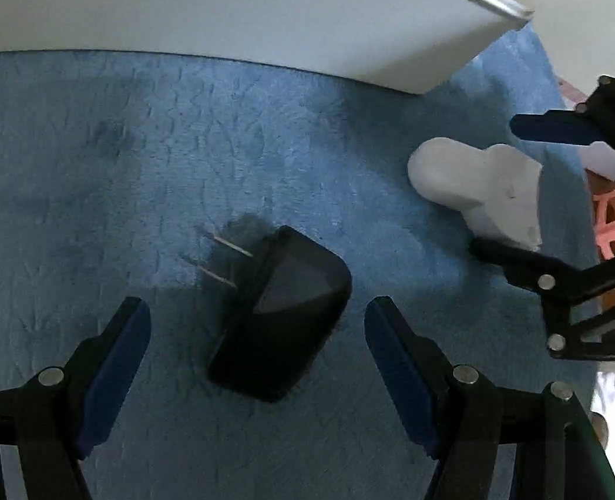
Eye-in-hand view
* **point (446, 34) or point (325, 189) nearer camera:** point (446, 34)
* **point (335, 294) or point (400, 235) nearer camera:** point (335, 294)
* **point (121, 198) or point (559, 251) nearer camera:** point (121, 198)
* **lens-to-point (137, 443) distance (mm):** 118
